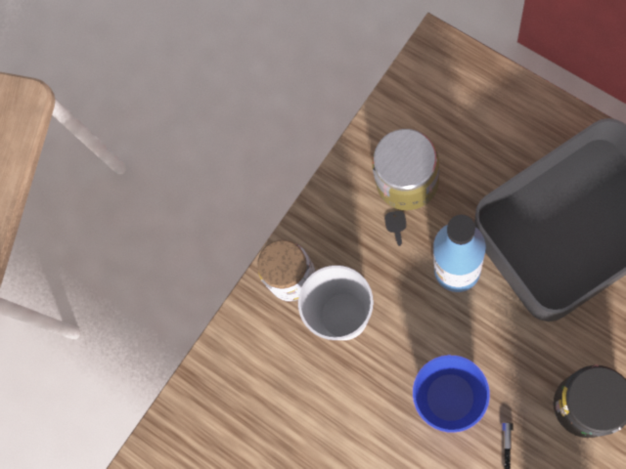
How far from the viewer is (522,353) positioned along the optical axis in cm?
125.6

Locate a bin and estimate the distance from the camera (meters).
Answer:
(561,223), 1.284 meters

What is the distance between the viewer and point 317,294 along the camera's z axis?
125.2 centimetres

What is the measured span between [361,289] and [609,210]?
341 mm

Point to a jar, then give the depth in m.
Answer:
(285, 269), 1.221 m

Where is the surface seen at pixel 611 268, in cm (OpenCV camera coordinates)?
(38.0, 4.3, 126.3)

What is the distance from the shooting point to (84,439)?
82.78 inches

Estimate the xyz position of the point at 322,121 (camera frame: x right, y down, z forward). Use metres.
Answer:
(0.021, -0.250, 2.199)

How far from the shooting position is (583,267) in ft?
4.161

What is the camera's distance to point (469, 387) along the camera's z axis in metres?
1.251

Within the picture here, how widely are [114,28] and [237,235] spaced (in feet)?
1.925

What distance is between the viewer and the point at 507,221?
1294mm

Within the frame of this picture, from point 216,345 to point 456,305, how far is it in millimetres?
317

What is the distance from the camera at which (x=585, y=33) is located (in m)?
1.956

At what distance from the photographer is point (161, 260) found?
217.2cm

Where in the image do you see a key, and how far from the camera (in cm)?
(396, 224), 131.1 cm

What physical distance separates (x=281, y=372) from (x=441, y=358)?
220 mm
